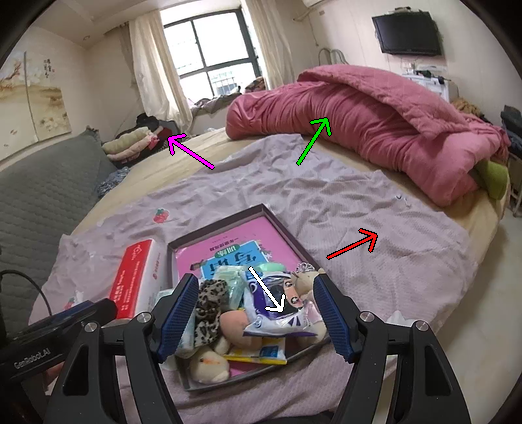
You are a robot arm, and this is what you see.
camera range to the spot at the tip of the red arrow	12.1 inches
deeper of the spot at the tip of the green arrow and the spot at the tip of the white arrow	the spot at the tip of the green arrow
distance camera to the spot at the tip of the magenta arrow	85.6 inches
